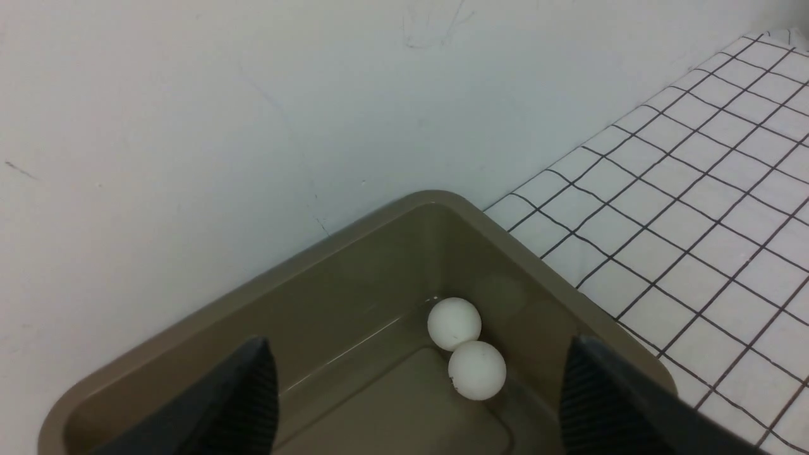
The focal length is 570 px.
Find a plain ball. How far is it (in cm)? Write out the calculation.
Pixel: (453, 320)
Edge pixels: (429, 334), (477, 311)
Apparent size = sqrt((477 - 429)^2 + (334 - 311)^2) = 53 px
Physical size: about 3.9 cm
Depth = focal length * physical size / apparent size = 570 * 3.9 / 53 = 41.9 cm
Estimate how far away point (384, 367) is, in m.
0.428
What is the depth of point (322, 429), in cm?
40.0
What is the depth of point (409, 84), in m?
0.382
